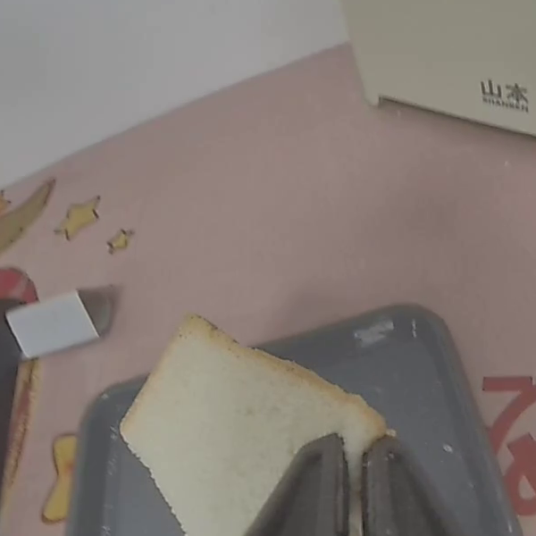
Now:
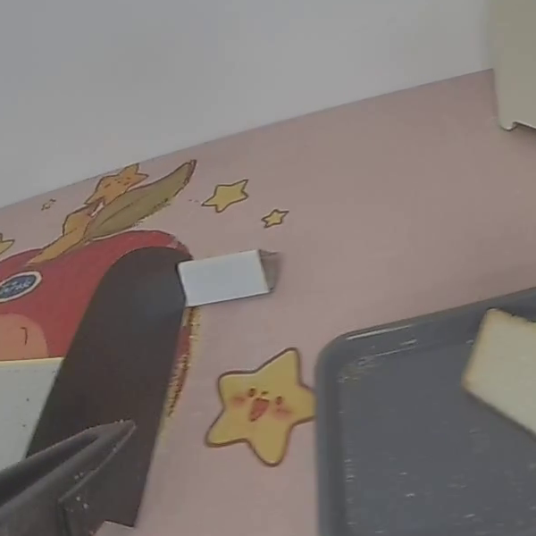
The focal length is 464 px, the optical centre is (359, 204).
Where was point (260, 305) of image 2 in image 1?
[95, 352]
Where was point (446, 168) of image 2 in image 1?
[302, 160]
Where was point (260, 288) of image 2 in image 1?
[92, 333]
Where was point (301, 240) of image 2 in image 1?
[142, 267]
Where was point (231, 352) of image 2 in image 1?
[66, 410]
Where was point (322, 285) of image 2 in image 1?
[158, 321]
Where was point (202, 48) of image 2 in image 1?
[42, 55]
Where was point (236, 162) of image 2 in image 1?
[91, 176]
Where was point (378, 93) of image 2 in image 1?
[241, 78]
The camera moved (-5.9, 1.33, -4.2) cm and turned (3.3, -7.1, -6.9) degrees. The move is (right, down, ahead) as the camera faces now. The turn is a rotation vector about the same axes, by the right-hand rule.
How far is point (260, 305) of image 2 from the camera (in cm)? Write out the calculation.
Same point in image 1: (95, 352)
Lens distortion: too large to triangulate
Depth by eye ≈ 26.8 cm
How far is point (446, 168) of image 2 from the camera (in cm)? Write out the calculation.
Same point in image 1: (302, 160)
Lens distortion: small
With the camera's turn undone = (302, 160) rotated by (-3.3, 7.1, 6.9) degrees = (364, 184)
Disparity in x = 364 - 446 = -82 px
Pixels from centre = 364 - 359 = 5 px
Depth = (focal length · move right - pixels from centre · move ahead) / disparity = (464 · (-5.9) - 5 · (-4.2)) / (-82) = (-2737.6 - (-21)) / (-82) = -2716.6 / (-82) = 33.1 cm
